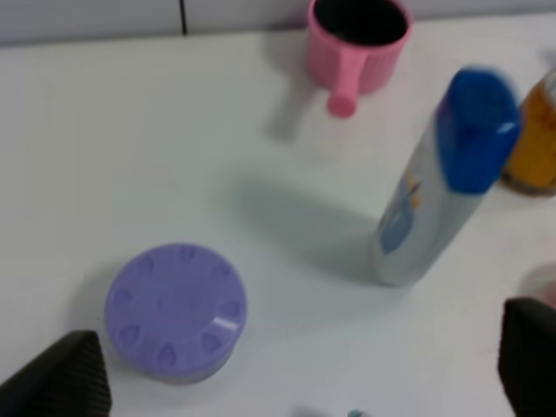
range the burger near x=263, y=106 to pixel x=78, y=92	not in this picture
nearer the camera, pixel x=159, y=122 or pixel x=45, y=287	pixel x=45, y=287
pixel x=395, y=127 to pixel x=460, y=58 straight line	12.1 cm
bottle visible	yes
